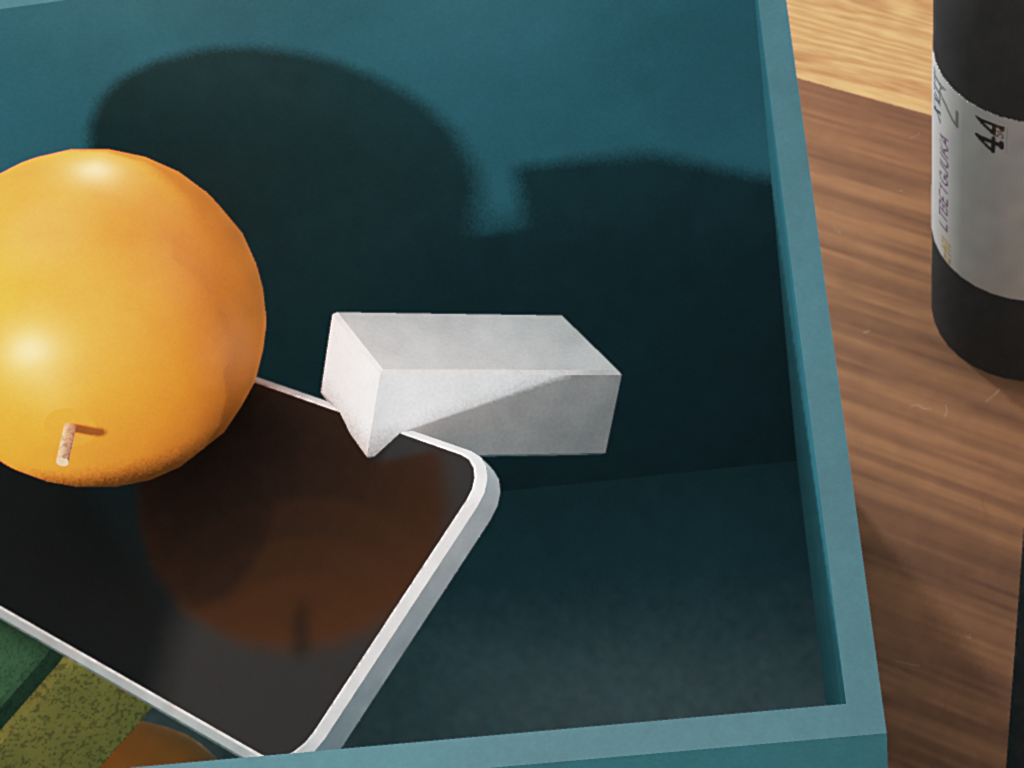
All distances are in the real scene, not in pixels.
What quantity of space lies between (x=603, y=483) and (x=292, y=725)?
9.28 inches

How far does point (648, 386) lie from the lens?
583 mm

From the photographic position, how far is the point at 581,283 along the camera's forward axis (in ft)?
1.79

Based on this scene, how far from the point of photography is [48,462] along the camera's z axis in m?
0.43

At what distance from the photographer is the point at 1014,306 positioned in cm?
59.5

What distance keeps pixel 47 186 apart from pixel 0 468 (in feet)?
0.34

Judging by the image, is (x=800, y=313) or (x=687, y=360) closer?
(x=800, y=313)

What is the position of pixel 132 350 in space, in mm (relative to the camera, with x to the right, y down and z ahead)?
(-77, -7, 419)

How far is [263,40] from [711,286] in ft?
0.47

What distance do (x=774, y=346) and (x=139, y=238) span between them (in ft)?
0.69

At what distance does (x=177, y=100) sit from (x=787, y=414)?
0.678 ft

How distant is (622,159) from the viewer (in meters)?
0.51

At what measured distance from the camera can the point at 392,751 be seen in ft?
1.11

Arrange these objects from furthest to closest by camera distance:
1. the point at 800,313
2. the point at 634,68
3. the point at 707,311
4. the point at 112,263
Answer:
1. the point at 707,311
2. the point at 634,68
3. the point at 112,263
4. the point at 800,313

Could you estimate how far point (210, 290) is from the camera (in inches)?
16.85

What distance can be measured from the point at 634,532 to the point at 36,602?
0.20 metres

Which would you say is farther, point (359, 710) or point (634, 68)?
point (634, 68)

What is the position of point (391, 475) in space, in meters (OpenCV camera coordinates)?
(-0.025, 0.019, 0.427)

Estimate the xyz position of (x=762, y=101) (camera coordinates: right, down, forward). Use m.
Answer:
(0.059, -0.067, 0.490)

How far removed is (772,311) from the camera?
21.89 inches

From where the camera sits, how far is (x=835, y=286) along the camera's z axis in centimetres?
65.5

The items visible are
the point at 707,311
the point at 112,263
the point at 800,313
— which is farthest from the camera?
the point at 707,311
